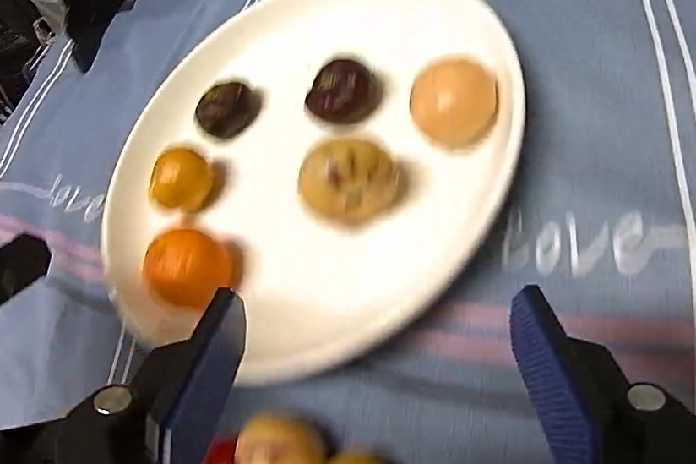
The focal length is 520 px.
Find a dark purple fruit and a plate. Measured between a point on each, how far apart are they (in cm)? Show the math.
Dark purple fruit: at (342, 95), depth: about 27.6 cm
Plate: at (328, 292), depth: about 23.7 cm
Offset across the image: about 9.8 cm
Depth offset = 27.6 - 23.7 = 3.9 cm
Total distance = sqrt(offset across the image^2 + depth offset^2) = sqrt(9.8^2 + 3.9^2) = 10.5 cm
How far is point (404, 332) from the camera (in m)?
0.217
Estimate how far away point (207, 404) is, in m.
0.088
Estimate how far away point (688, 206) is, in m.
0.186
